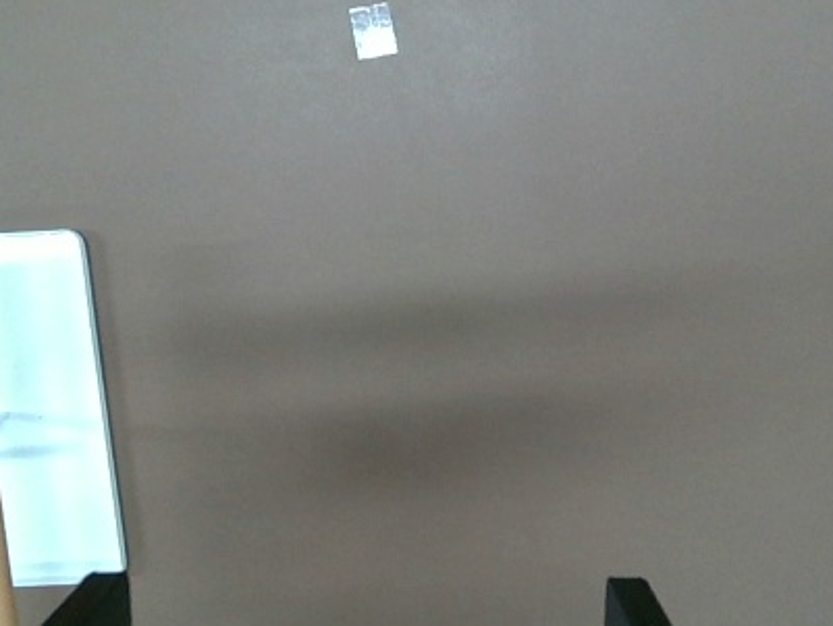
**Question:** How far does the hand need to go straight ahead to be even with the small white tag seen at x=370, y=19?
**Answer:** 33.9 cm.

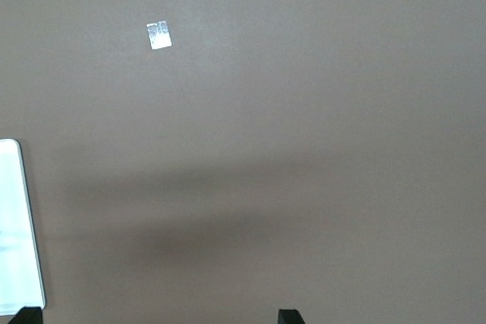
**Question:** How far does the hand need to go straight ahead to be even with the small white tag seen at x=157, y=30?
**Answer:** 33.6 cm.

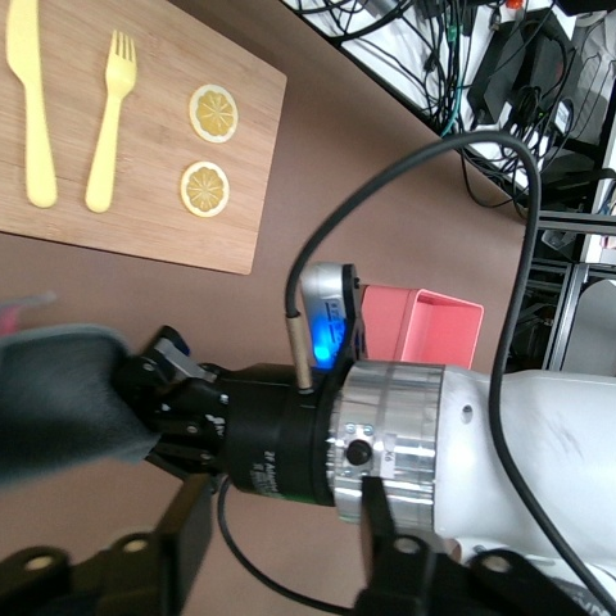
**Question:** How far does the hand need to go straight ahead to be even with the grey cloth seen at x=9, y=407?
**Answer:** 11.1 cm.

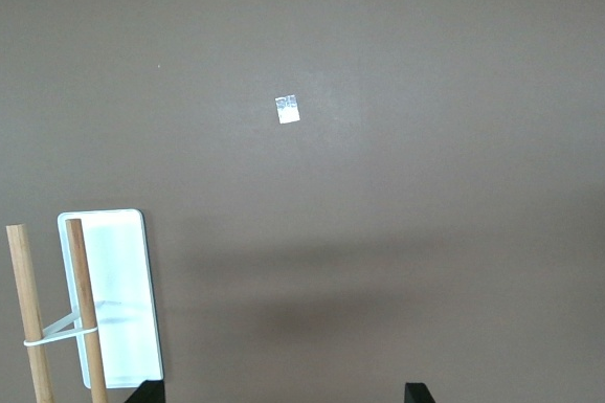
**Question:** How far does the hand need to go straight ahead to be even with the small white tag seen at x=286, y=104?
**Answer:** 34.0 cm.

